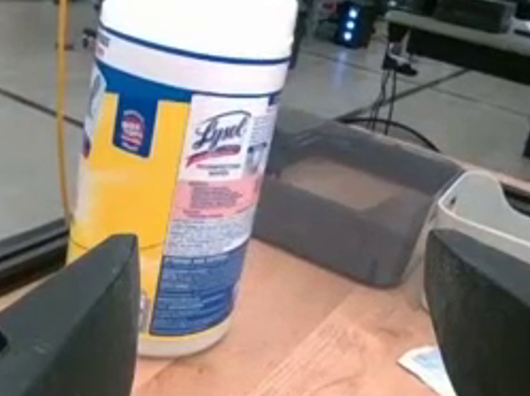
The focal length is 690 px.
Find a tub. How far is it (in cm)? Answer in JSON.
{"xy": [190, 150], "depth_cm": 35.2}
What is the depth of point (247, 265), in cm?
52.5
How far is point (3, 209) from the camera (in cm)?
225.6
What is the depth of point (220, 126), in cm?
35.3
